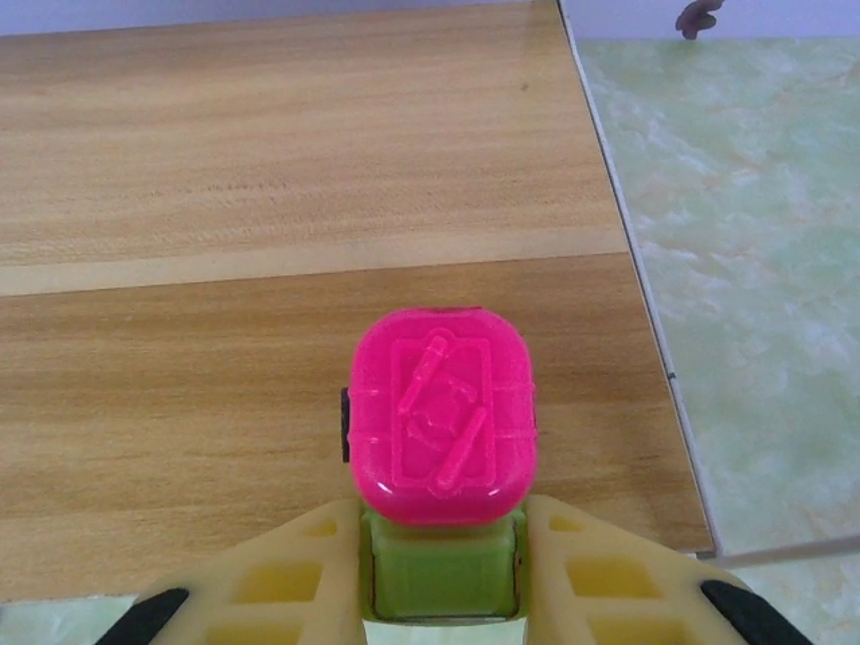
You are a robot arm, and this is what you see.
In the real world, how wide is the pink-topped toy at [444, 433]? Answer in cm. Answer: 2.4 centimeters
